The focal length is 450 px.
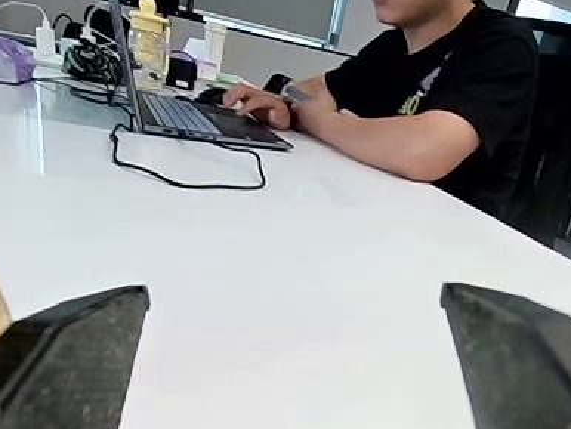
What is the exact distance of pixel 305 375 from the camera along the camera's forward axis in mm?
223

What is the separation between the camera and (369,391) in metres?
0.220

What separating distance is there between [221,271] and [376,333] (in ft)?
0.383

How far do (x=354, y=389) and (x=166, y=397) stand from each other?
9.2 centimetres

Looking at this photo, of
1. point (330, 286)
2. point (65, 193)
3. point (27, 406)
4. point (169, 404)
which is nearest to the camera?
point (27, 406)

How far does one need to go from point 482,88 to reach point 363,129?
0.209 metres

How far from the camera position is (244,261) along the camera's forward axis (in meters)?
0.340

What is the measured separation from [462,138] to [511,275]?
0.363 meters

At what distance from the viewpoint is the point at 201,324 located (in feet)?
0.824

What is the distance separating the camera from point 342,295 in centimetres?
31.6

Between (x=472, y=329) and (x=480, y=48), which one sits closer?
(x=472, y=329)

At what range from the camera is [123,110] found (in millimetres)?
810

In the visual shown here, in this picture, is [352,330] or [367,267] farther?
[367,267]

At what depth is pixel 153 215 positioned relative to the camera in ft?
1.283

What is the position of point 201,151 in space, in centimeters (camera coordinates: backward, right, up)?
(-64.0, -11.4, 8.5)

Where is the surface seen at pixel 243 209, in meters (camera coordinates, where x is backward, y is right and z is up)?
(-0.451, -0.042, 0.004)

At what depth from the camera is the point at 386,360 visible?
24.8cm
